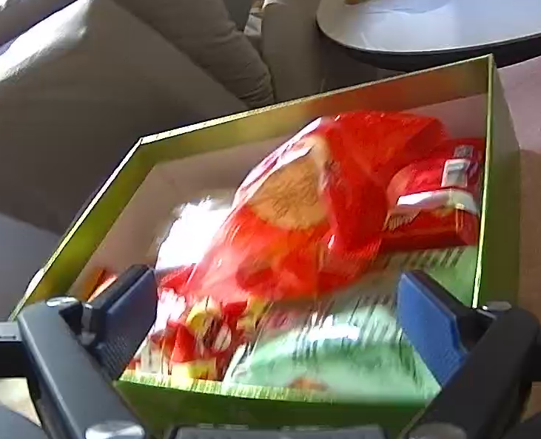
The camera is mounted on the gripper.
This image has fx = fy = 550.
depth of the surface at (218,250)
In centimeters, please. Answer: It's about 26.3 centimeters away.
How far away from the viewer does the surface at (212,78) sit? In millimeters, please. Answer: It's about 710 millimeters away.
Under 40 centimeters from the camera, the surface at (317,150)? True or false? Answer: true
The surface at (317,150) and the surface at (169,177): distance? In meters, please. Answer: Approximately 0.221 meters.
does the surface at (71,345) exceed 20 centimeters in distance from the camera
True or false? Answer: false
